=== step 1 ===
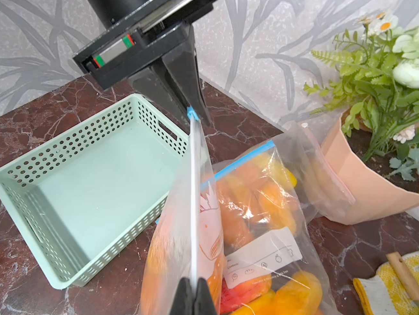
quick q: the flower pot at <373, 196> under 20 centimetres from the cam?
Nope.
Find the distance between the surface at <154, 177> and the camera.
50.0 centimetres.
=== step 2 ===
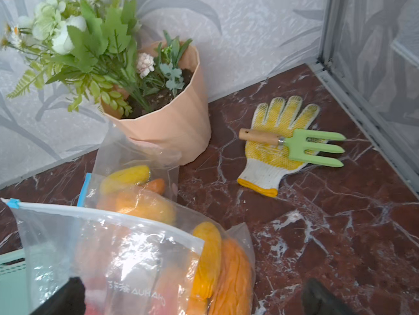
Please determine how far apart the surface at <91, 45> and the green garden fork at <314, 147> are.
40.8 centimetres.
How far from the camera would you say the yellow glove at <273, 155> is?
44.7 centimetres.
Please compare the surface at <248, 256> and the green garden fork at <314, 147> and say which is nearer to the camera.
The surface at <248, 256>.
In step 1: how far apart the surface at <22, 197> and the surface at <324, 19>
72.5 centimetres.
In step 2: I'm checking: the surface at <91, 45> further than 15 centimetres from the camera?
Yep.
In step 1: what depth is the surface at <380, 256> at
49.5 centimetres.
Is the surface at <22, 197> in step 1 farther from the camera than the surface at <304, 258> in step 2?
Yep.
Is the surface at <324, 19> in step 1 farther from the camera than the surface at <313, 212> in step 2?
Yep.
